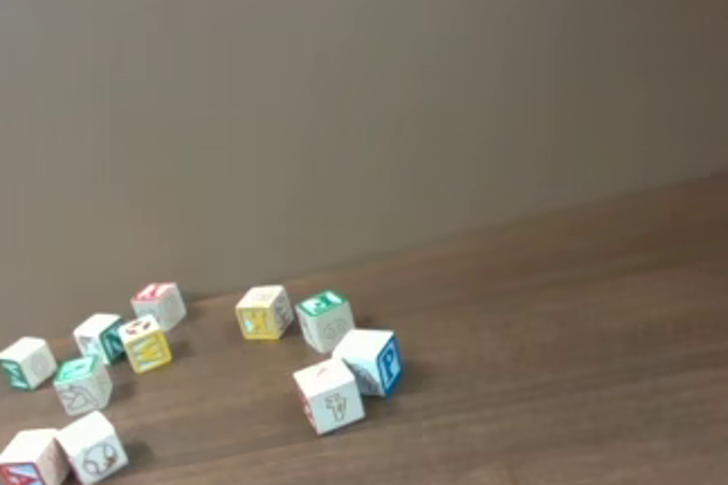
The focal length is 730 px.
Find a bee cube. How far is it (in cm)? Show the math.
Position in the image: (326, 382)
Opposite edges: (319, 365), (341, 424)
Apparent span = √((341 − 319)² + (424 − 365)²) = 63 px
True span ≈ 3.7 cm
Distance from the camera = focal length × true span / apparent span = 730 × 3.7 / 63 = 42.9 cm
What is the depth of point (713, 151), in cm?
59.0
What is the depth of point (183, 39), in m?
0.56
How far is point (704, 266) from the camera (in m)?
0.48
